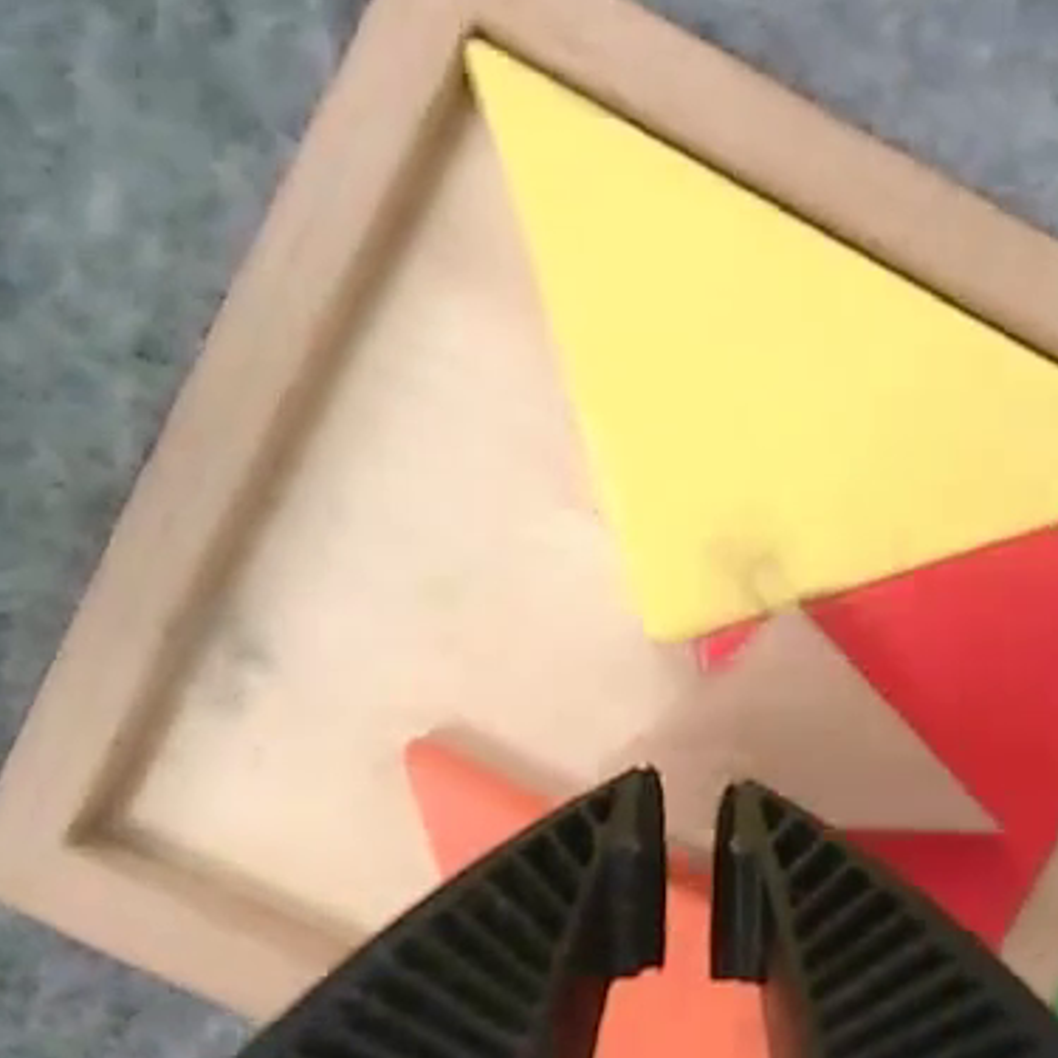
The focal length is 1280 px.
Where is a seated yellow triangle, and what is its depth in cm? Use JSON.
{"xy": [805, 430], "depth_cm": 14.8}
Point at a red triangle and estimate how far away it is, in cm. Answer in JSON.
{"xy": [1011, 650], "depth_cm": 15.1}
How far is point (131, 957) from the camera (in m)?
0.15
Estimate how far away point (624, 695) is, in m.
0.15
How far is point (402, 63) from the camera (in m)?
0.14
